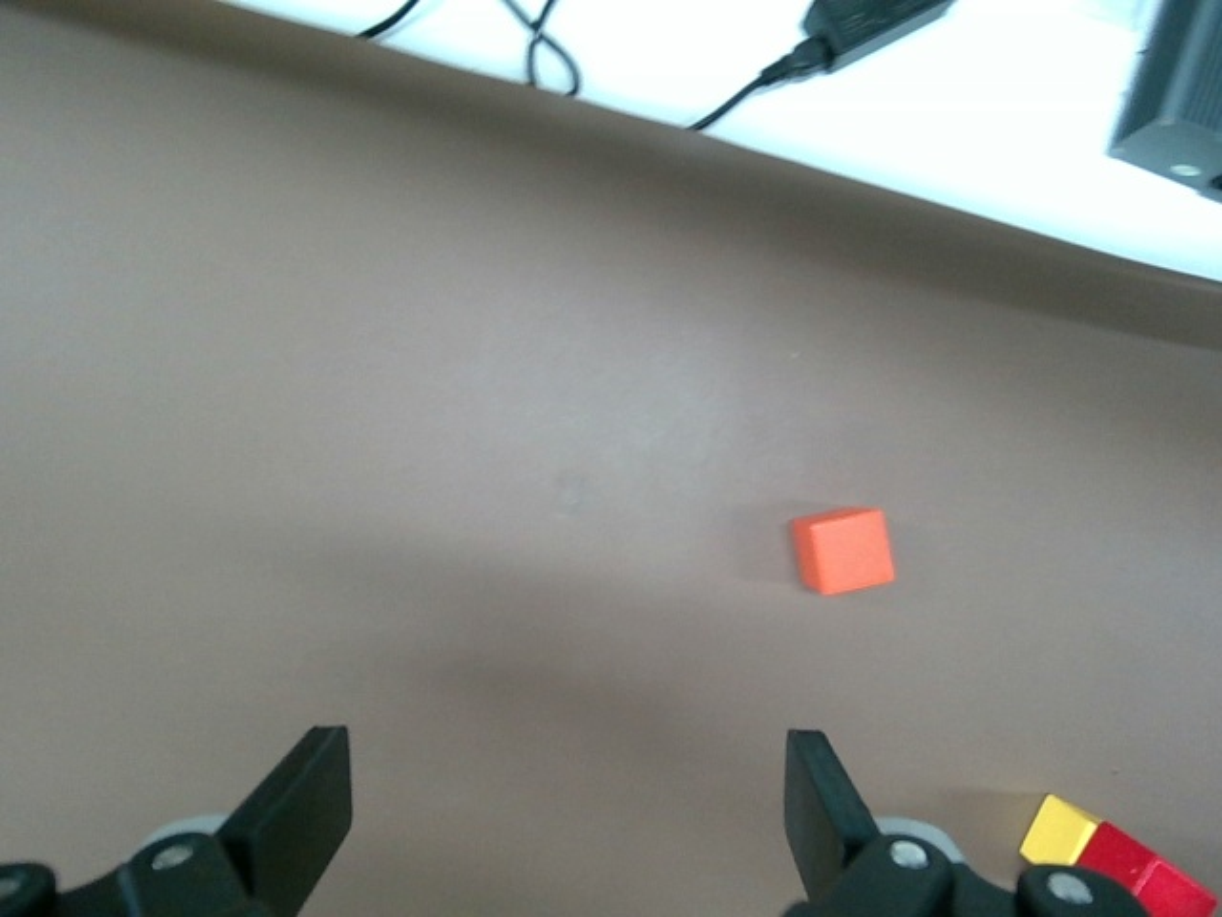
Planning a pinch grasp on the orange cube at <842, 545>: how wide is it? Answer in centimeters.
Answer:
6.1 cm
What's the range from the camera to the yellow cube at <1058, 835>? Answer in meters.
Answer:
0.527 m
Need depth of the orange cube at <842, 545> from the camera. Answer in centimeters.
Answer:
49.8 cm
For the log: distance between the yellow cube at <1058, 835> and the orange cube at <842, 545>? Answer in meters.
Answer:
0.270 m
